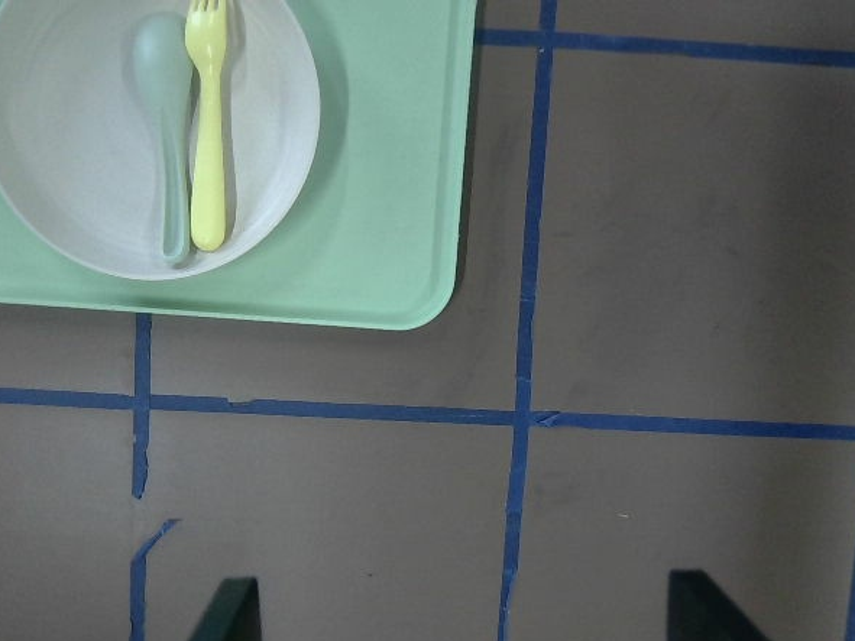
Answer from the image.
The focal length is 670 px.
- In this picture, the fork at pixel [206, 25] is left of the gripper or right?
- Left
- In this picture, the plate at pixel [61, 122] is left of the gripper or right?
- Left
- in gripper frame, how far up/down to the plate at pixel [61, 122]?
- 17.0 centimetres up
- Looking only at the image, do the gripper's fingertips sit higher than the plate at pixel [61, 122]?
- No
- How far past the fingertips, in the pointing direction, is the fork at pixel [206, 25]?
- 25.0 centimetres
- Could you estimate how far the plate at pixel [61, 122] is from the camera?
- 40.9 centimetres
